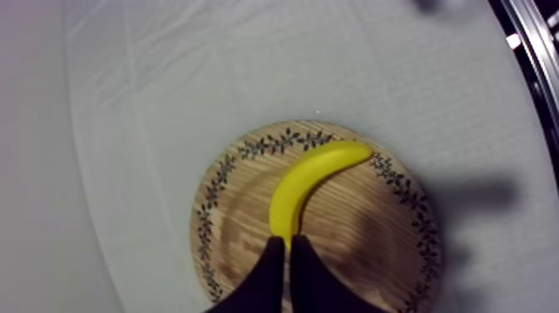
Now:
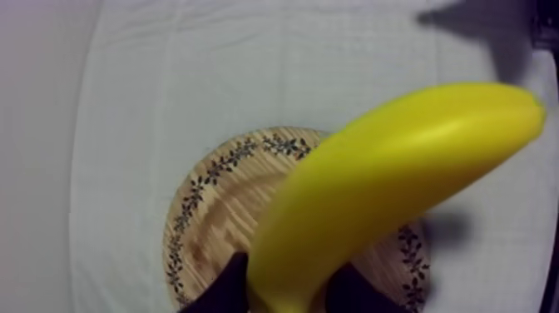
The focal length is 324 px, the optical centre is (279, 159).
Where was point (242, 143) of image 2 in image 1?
[223, 161]
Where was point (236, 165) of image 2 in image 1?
[226, 182]
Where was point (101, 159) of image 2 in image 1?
[121, 227]
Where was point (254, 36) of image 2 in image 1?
[198, 68]
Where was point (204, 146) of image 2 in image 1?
[197, 178]
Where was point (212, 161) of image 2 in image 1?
[206, 187]
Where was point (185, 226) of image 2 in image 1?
[208, 253]
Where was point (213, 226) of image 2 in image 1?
[231, 243]
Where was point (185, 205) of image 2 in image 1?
[201, 234]
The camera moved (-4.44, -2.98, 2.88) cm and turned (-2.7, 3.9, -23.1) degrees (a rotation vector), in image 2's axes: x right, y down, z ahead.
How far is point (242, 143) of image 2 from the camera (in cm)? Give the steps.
Same point in image 1: (223, 161)
Lens distortion: small
With the camera's turn undone = (223, 161) rotated by (2.7, -3.9, 23.1) degrees = (207, 119)
Parallax in x = 207 − 242 = -35 px
Pixels from centre = 207 − 279 = -72 px
Depth = (focal length × move right − pixels from centre × move ahead) ÷ parallax = (324 × (-4.44) − (-72) × 2.88) ÷ (-35) = (-1438.56 − (-207.36)) ÷ (-35) = -1231.2 ÷ (-35) = 35.2 cm
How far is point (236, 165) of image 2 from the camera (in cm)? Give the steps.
Same point in image 1: (226, 182)
Lens distortion: small
With the camera's turn undone = (226, 182) rotated by (2.7, -3.9, 23.1) degrees = (202, 140)
Parallax in x = 202 − 236 = -34 px
Pixels from centre = 202 − 279 = -77 px
Depth = (focal length × move right − pixels from centre × move ahead) ÷ parallax = (324 × (-4.44) − (-77) × 2.88) ÷ (-34) = (-1438.56 − (-221.76)) ÷ (-34) = -1216.8 ÷ (-34) = 35.8 cm
